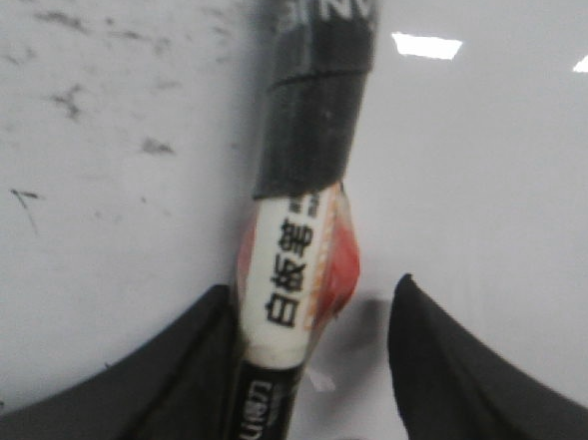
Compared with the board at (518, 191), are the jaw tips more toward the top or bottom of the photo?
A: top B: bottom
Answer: B
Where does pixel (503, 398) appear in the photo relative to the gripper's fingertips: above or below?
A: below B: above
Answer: A
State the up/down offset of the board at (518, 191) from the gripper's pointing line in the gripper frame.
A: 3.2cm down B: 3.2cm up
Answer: B
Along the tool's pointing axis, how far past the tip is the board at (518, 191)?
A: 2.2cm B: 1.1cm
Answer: A
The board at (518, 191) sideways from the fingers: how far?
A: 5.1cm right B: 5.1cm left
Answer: A
